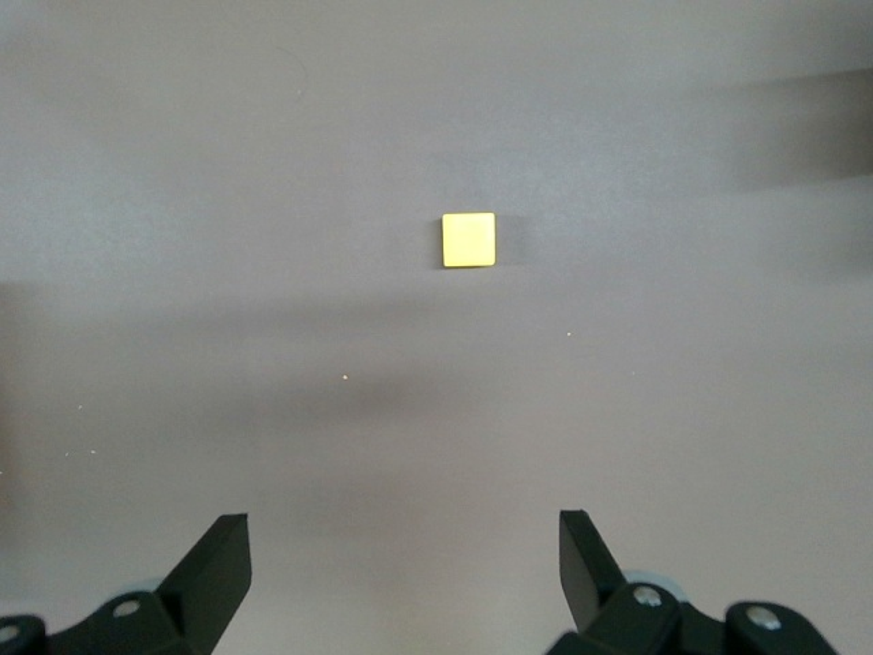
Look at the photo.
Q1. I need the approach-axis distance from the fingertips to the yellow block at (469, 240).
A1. Roughly 0.355 m.

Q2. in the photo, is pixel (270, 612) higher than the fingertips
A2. No.

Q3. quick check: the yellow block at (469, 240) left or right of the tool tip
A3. Easy: right.

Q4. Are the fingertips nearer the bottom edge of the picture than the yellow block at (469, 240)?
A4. Yes.

